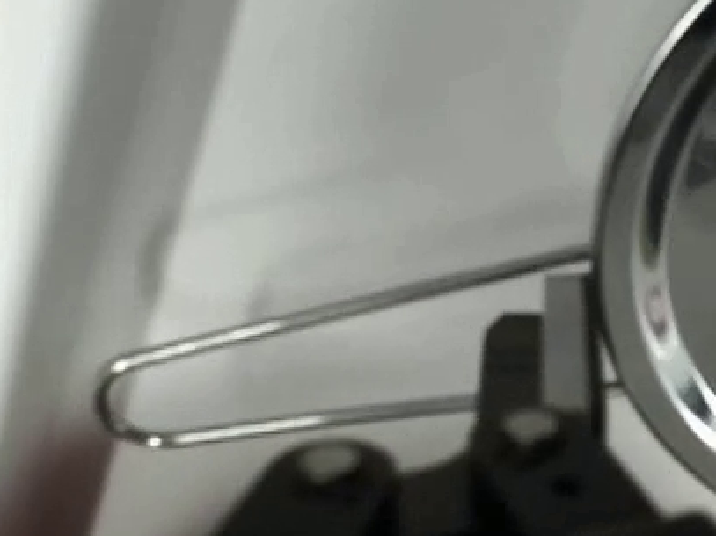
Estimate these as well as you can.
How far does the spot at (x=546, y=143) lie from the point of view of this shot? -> 18.2 centimetres or so.
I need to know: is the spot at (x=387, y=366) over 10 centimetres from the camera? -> yes
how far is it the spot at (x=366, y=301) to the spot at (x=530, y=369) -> Close to 5.6 centimetres.
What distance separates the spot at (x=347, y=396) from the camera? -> The depth is 20.8 centimetres.
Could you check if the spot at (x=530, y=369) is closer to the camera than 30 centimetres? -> yes
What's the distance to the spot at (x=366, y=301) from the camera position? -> It's roughly 19.9 centimetres from the lens.
